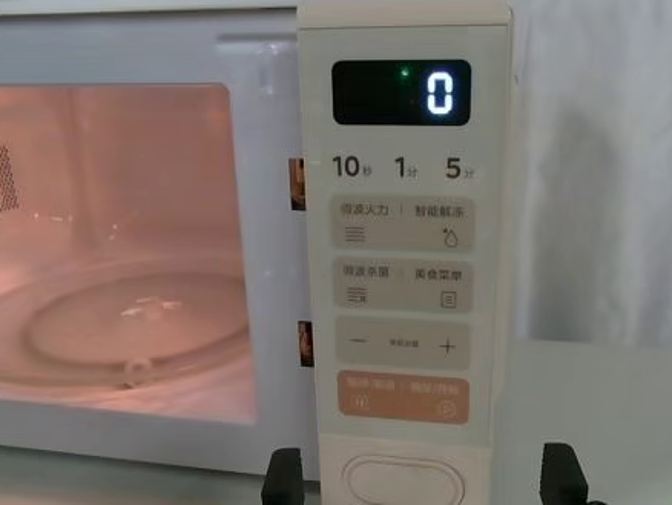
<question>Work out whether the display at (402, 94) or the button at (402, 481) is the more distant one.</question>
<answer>It's the button.</answer>
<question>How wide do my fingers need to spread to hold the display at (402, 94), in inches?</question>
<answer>roughly 0.9 in</answer>
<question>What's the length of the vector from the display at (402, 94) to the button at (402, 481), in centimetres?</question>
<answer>Roughly 17.5 cm.</answer>
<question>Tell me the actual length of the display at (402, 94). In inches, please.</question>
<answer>Looks like 2.1 in.</answer>
